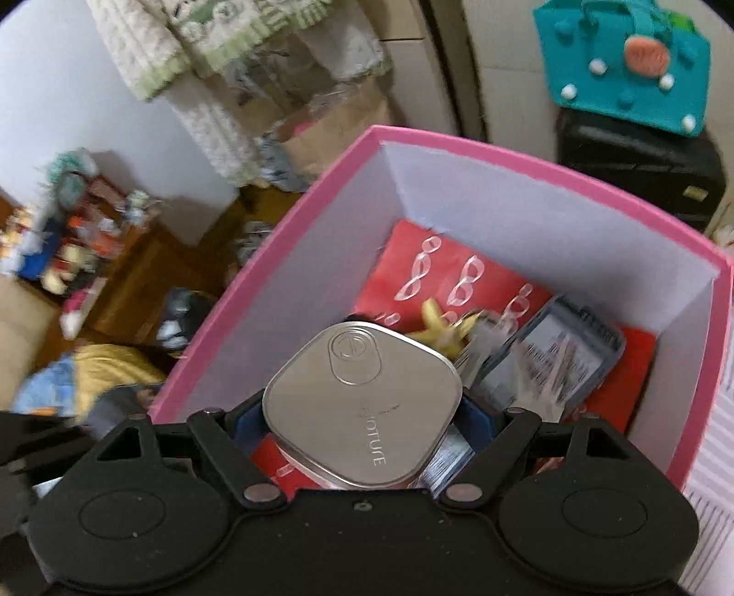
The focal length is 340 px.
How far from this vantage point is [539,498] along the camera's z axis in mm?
51

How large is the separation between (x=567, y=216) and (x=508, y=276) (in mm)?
71

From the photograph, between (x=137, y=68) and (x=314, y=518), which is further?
(x=137, y=68)

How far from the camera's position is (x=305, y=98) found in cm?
111.1

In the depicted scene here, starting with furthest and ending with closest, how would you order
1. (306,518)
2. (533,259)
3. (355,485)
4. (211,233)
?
(211,233) → (533,259) → (355,485) → (306,518)

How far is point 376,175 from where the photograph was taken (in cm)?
20.3

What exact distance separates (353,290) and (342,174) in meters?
0.087

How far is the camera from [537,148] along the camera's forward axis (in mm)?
722

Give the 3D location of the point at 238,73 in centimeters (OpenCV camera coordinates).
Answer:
(-44.0, -87.6, 93.0)

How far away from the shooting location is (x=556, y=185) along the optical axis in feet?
0.447

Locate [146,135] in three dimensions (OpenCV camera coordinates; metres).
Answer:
(-0.789, -0.670, 0.937)

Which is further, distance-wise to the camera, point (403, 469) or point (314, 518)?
point (403, 469)

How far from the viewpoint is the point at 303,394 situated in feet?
0.392

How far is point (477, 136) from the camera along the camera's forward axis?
99.8 cm

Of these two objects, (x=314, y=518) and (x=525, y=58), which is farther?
(x=525, y=58)

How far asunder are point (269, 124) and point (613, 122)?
3.604 ft

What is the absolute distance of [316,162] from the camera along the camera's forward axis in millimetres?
860

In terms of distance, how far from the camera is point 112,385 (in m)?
0.789

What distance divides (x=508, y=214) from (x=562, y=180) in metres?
0.051

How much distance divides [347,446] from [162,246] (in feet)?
3.297

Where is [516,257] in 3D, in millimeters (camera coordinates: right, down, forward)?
(102, -40, 207)

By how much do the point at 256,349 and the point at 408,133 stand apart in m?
0.153

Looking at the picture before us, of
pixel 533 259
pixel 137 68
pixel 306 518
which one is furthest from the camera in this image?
pixel 137 68
